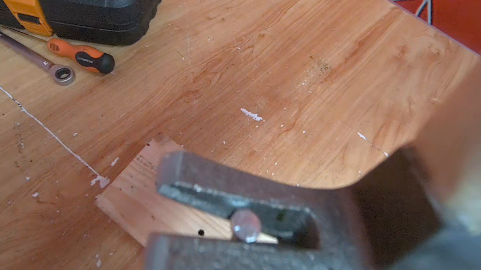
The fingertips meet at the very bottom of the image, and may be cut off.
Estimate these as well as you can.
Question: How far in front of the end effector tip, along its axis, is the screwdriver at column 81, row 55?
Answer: To be level with the screwdriver at column 81, row 55, the gripper must still advance 234 millimeters.

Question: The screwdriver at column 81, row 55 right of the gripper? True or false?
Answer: False.

